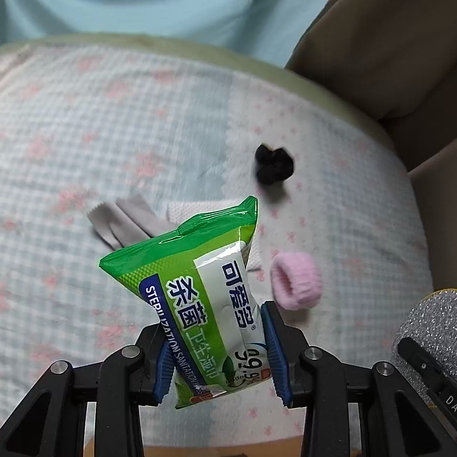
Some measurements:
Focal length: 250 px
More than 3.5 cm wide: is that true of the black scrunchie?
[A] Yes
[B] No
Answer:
A
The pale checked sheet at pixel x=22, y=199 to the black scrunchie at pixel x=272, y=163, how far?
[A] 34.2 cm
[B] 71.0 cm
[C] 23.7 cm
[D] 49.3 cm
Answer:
A
